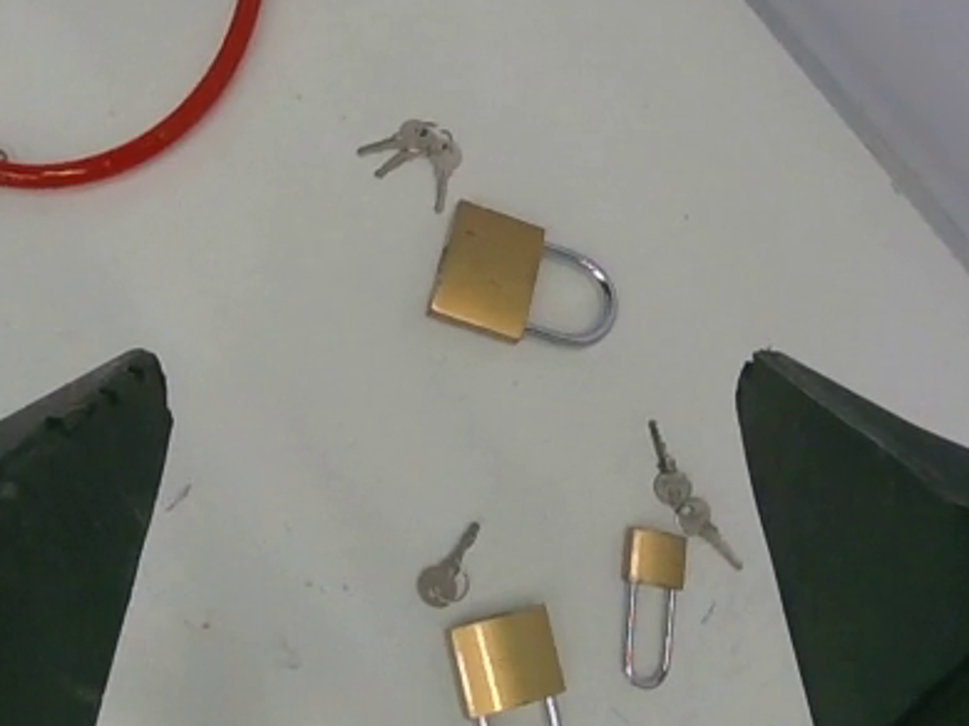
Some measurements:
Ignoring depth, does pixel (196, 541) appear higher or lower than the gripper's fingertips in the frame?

Lower.

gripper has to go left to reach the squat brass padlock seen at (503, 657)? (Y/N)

N.

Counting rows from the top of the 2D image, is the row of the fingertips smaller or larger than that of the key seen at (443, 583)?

Smaller.

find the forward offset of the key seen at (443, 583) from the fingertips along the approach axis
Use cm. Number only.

8.9

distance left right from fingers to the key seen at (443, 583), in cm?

left by 0.9

